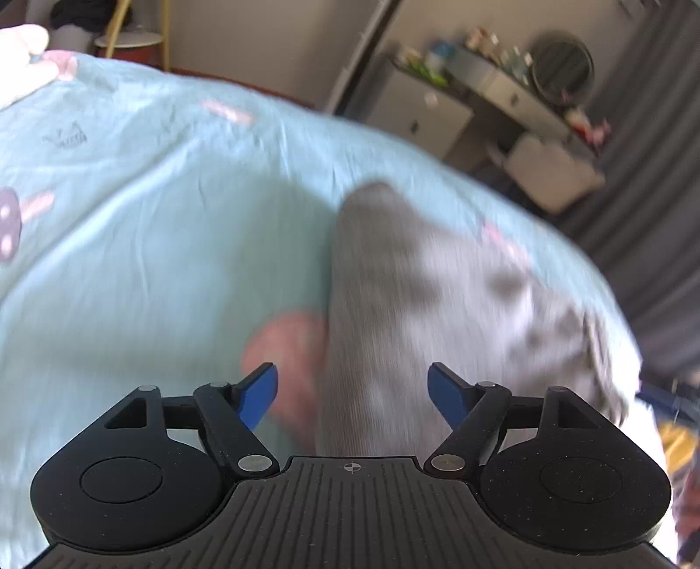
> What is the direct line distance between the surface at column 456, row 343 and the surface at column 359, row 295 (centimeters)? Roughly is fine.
It's about 7 cm.
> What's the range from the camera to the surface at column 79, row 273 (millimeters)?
The depth is 178 mm.
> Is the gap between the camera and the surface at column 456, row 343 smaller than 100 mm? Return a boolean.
false
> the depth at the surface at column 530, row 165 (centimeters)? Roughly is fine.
Estimated at 121 cm.
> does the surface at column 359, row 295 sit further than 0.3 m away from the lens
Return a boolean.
false
